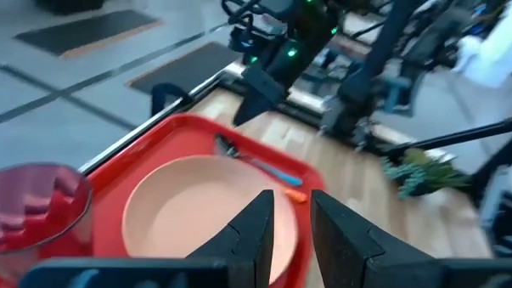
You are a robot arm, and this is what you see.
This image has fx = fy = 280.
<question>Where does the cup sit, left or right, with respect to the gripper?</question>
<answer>Left.</answer>
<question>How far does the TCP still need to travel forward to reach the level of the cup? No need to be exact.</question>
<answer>Around 5 in.</answer>
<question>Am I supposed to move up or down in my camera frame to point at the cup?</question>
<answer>Down.</answer>
